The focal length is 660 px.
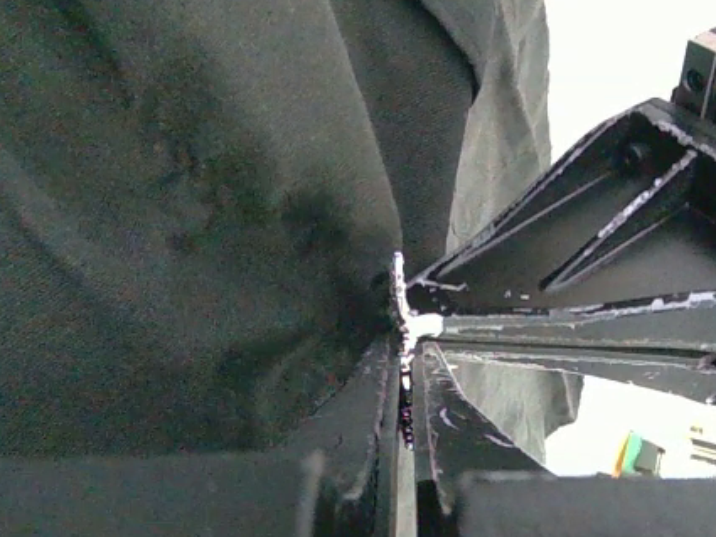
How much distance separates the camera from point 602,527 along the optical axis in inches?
1.26

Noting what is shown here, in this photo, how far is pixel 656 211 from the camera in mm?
147

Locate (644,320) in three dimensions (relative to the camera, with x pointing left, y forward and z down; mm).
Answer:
(-60, 131, 11)

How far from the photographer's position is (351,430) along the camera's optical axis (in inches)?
3.67

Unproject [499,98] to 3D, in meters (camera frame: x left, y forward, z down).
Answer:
(-0.072, 0.329, -0.086)

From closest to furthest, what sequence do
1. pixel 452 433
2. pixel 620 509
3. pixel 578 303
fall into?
pixel 620 509 → pixel 452 433 → pixel 578 303

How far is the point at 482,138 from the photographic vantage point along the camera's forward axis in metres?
0.322

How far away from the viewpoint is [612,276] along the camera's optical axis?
14.1 centimetres

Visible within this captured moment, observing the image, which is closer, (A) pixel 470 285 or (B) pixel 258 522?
(B) pixel 258 522

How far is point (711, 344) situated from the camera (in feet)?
0.428

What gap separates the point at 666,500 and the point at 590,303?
0.369 ft

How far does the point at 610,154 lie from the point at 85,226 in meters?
0.122

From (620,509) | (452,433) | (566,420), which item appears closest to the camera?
(620,509)

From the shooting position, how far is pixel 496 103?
328 mm

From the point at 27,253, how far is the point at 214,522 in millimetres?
88

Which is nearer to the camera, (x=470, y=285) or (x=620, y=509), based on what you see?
(x=620, y=509)

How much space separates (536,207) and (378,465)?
99 millimetres

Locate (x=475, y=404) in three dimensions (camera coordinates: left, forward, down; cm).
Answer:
(-6.8, 37.3, 7.8)

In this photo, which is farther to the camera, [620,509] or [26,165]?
[26,165]

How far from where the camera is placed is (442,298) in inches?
6.08

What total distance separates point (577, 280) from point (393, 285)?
41 mm

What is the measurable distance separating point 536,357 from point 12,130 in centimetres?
11.6

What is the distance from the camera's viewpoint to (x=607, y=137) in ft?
0.529
